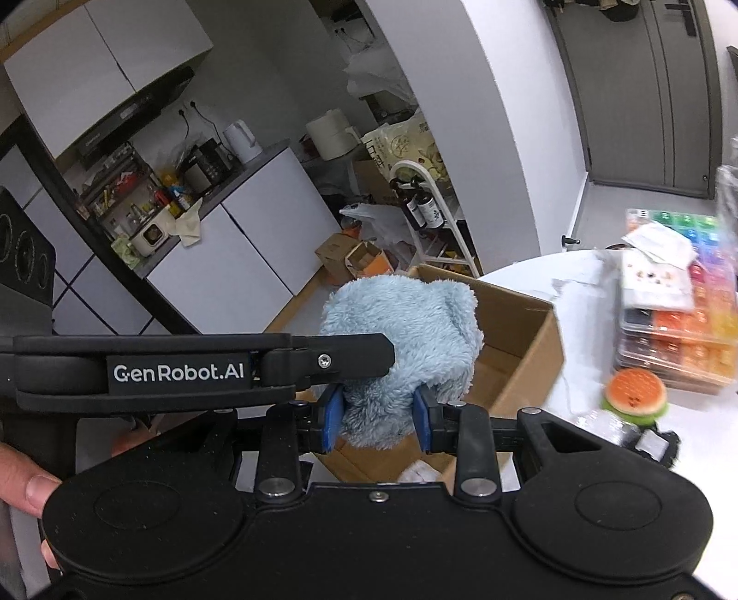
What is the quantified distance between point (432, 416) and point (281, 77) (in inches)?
99.08

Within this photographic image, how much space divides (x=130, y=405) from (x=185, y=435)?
0.019 meters

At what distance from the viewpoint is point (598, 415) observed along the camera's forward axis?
8.27 inches

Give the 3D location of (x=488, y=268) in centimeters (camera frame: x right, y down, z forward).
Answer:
(40.6, -13.7, 122.5)

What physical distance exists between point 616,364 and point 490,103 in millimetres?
734

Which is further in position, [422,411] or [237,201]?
[237,201]

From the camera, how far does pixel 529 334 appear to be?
29.3cm

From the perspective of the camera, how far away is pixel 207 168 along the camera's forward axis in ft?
5.056

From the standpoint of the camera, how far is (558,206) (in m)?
1.129

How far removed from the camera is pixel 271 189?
160.8cm

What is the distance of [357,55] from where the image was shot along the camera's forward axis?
0.918 metres

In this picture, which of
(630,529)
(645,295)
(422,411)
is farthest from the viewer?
(645,295)

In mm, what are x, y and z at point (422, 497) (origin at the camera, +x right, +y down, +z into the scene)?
(8, 35, 55)

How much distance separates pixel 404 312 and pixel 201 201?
1.688 meters

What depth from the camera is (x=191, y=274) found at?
1397 mm

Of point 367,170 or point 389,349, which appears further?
point 367,170

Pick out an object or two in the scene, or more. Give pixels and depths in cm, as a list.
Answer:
- table [577,296]: 35.8 cm
- open cardboard box [516,342]: 31.6 cm

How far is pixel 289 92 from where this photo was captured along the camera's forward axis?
1.990 m
